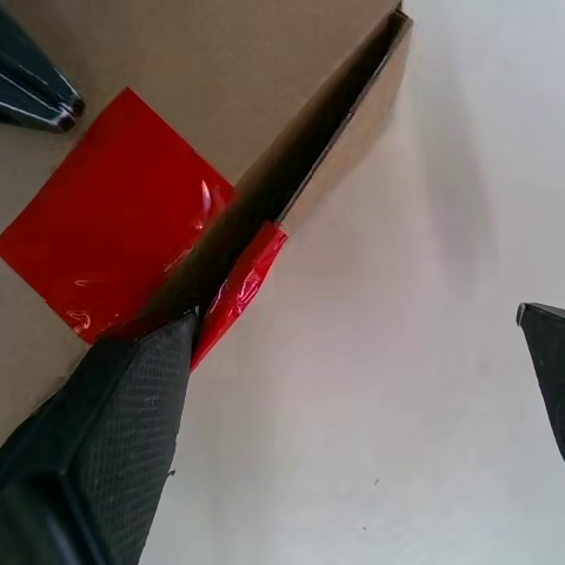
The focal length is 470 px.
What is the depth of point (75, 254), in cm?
9.3
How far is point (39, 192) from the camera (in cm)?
9.5
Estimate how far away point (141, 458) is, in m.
0.070
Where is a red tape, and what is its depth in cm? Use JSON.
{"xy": [115, 230], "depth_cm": 9.4}
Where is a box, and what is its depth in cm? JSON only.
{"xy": [210, 71], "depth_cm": 9.5}
